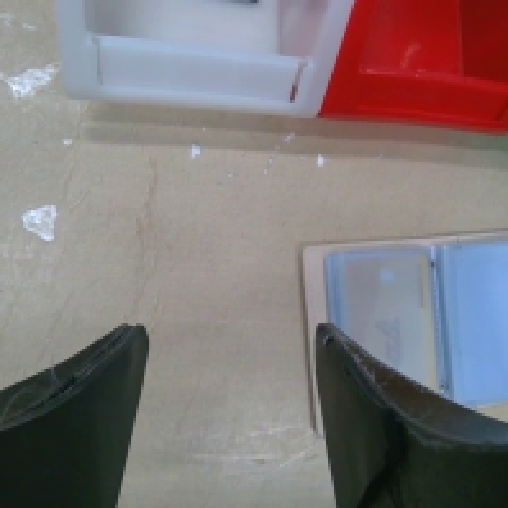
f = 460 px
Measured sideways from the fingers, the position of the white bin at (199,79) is 1.6 centimeters left.
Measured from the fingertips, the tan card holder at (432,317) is 15.7 centimeters away.
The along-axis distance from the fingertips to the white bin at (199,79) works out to 11.7 centimeters.
